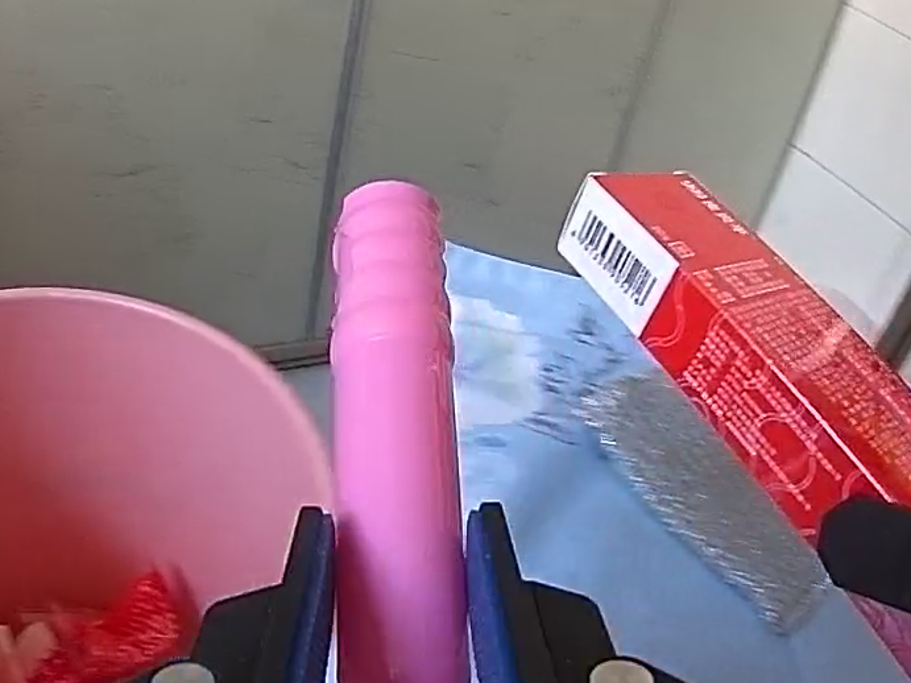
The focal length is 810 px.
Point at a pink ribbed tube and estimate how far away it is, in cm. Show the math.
Position in the image: (397, 459)
Opposite edges: (332, 465), (459, 462)
Size in pixels = sqrt((459 - 332)^2 + (465 - 462)^2) = 127 px
Real size: about 2.1 cm
Depth = focal length * real size / size in pixels = 810 * 2.1 / 127 = 13.4 cm
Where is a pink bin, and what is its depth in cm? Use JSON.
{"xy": [13, 488], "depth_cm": 35.9}
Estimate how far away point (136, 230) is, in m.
0.80
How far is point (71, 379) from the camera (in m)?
0.34
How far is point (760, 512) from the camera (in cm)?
30.7
